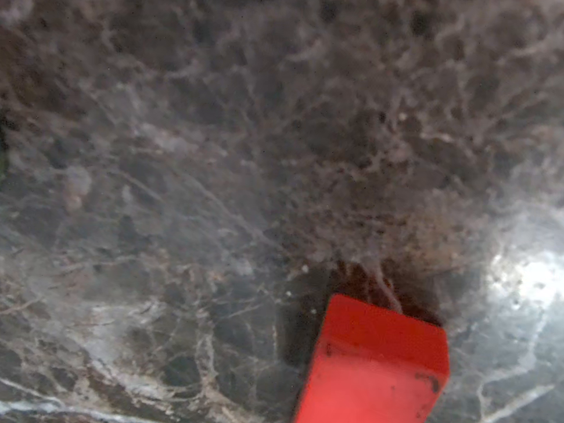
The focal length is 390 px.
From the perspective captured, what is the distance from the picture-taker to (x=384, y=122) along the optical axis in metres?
0.07

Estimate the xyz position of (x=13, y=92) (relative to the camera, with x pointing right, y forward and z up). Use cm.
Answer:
(-5.5, 9.7, 2.3)

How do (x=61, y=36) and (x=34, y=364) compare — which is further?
(x=34, y=364)

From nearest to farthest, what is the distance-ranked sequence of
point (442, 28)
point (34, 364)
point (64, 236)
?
point (442, 28) → point (64, 236) → point (34, 364)

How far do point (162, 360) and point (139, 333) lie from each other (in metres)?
0.01

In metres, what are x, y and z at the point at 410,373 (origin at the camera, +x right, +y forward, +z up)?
(0.029, 0.080, -0.034)

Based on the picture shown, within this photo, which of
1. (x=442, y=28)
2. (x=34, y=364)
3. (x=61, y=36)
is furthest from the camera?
(x=34, y=364)

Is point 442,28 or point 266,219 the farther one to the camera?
point 266,219

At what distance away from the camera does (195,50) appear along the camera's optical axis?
3.20 inches

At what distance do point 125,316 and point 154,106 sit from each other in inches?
2.33

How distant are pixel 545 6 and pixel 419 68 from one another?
22mm

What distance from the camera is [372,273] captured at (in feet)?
0.29

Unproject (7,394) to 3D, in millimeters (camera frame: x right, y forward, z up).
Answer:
(-93, 152, -60)

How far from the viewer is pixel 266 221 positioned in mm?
92

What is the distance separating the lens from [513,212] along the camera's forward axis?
7.4 cm

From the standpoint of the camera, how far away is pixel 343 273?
9.2 centimetres

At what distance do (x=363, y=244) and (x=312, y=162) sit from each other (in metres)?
0.02

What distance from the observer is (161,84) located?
0.09 m

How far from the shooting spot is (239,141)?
0.282ft

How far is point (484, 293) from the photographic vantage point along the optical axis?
83mm

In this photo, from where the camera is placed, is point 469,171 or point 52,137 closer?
point 469,171

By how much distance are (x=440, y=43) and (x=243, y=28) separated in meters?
0.04

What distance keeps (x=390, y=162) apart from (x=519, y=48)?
0.097ft
